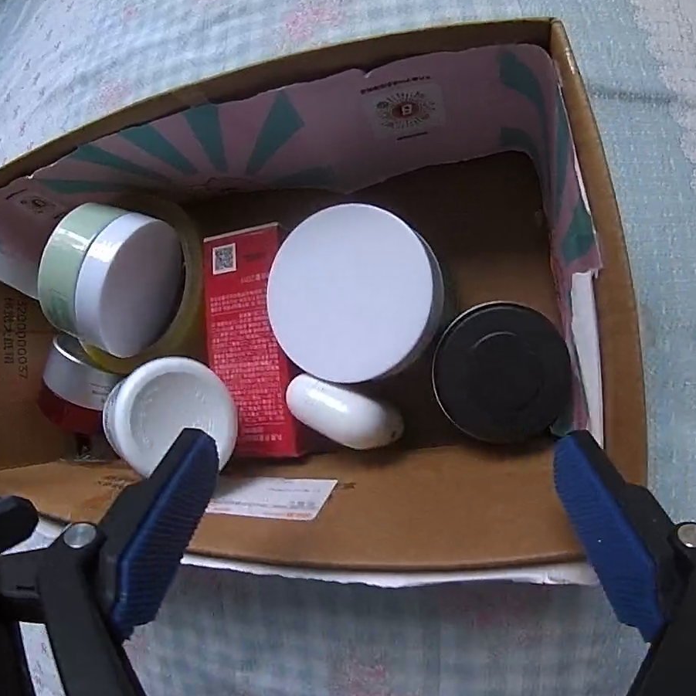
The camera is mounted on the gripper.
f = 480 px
Input: Which object, the white-lidded jar at (349, 290) or the white oval case at (343, 412), has the smaller real-world dimensions?
Output: The white oval case
Input: Assuming the white oval case at (343, 412) stays put, should the white-lidded jar at (349, 290) be carried down or up in the picture to reach it?
Output: Down
Input: Consider the black-lidded jar at (500, 372). Is the white oval case at (343, 412) to its right or its left in the image?
Output: Left
Input: The black-lidded jar at (500, 372) stays put; if you carried the white-lidded jar at (349, 290) there, would you move it right or left across the image?
Output: Right
